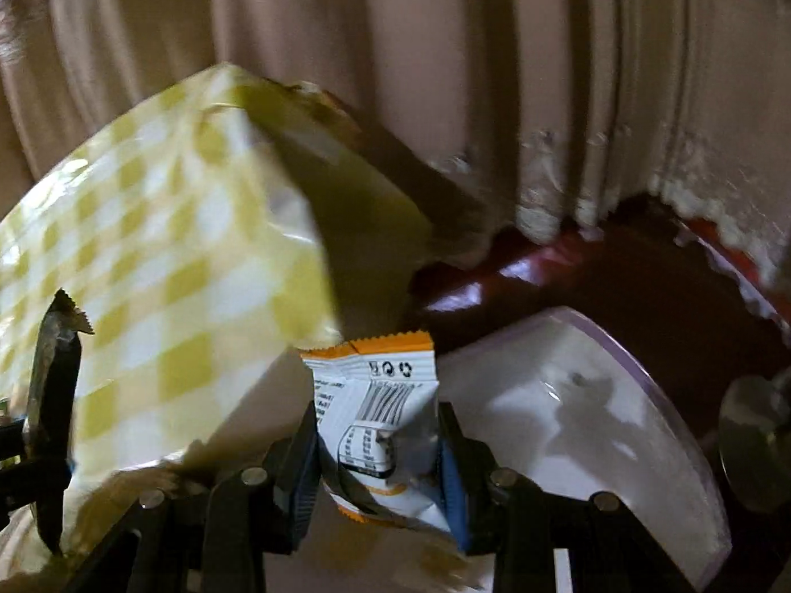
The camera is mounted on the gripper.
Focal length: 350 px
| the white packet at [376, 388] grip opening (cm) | 3.4 |
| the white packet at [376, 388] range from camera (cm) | 9.8 |
